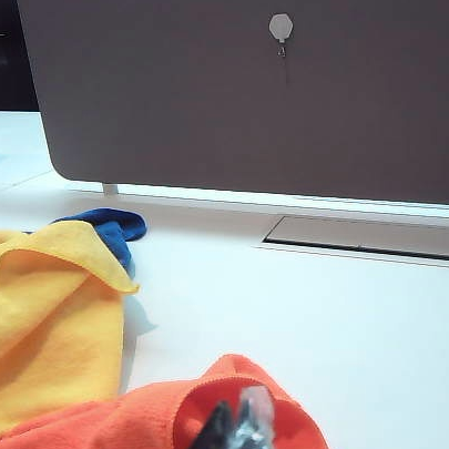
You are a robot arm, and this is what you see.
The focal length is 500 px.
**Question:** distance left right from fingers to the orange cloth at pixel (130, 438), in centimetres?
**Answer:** 7 cm left.

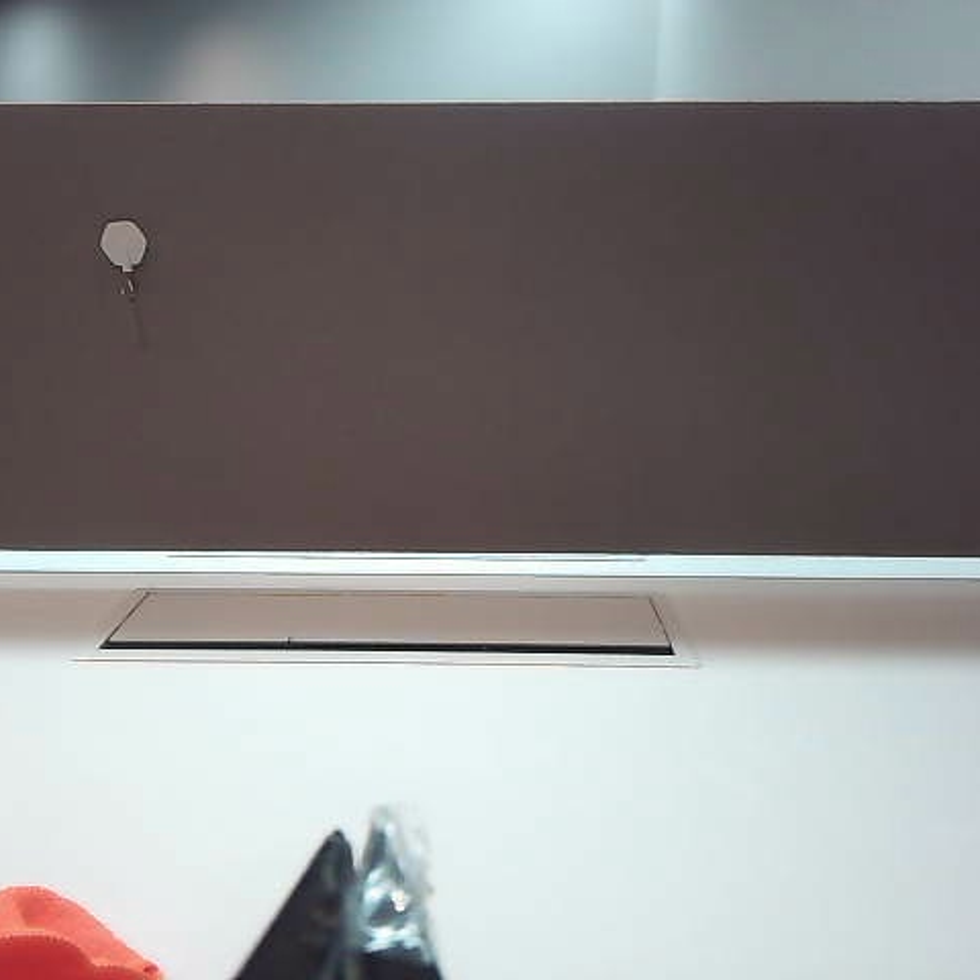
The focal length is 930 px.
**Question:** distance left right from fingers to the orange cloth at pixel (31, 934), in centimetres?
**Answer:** 12 cm left.

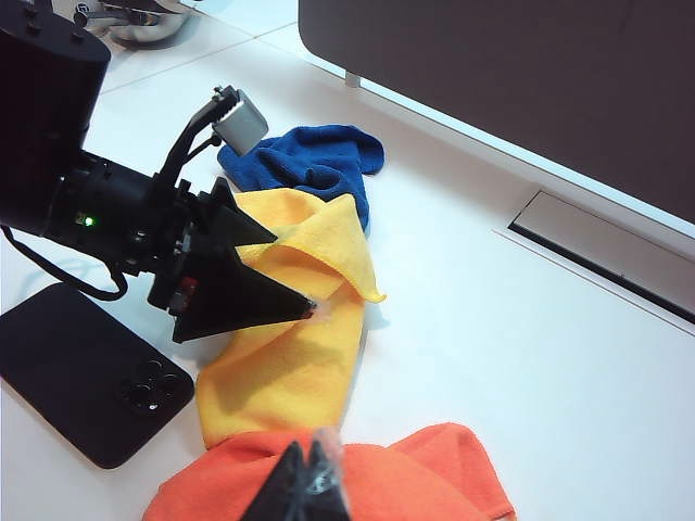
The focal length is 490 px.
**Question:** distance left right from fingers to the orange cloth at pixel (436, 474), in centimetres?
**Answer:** 6 cm right.

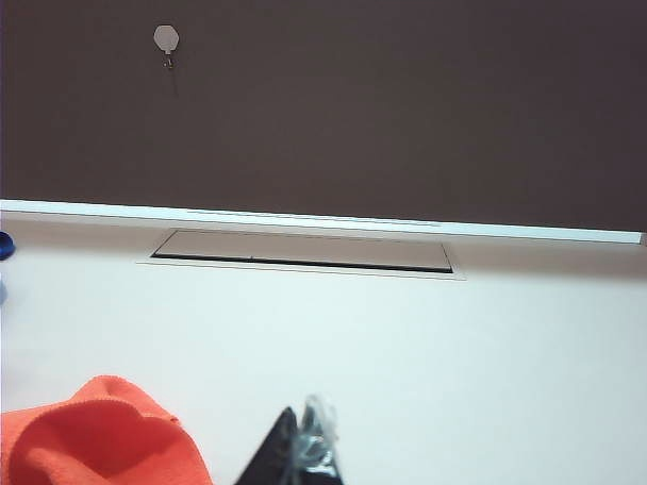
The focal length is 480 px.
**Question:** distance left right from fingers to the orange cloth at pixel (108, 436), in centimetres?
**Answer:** 13 cm left.

